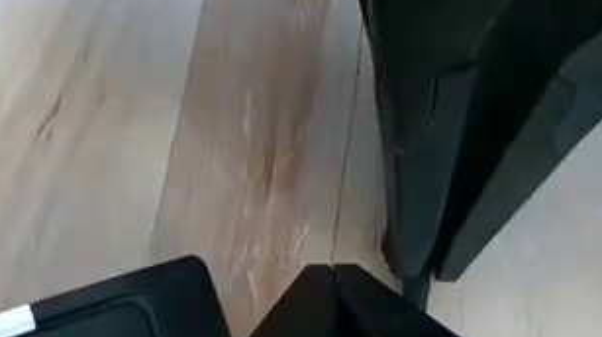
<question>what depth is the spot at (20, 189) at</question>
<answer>12.7 cm</answer>
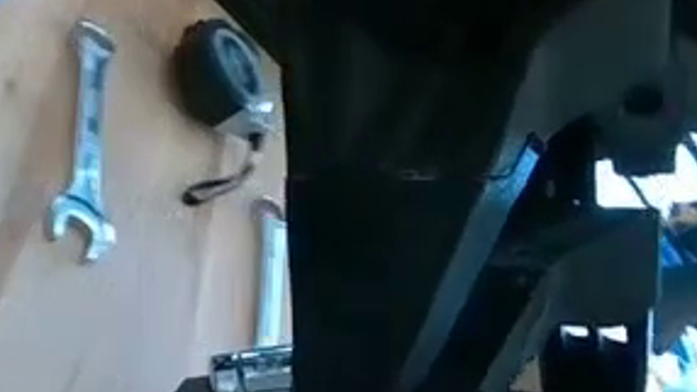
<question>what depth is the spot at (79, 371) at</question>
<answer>28.0 cm</answer>
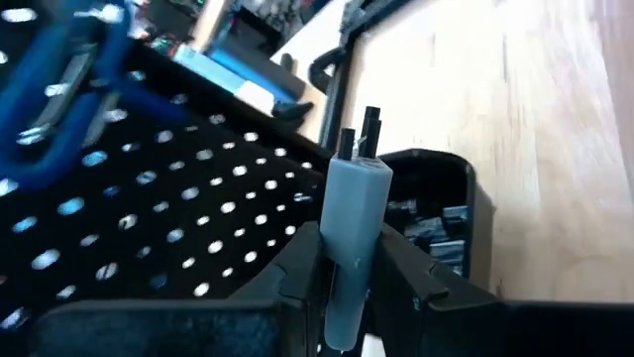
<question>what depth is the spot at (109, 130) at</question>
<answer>14.9 cm</answer>
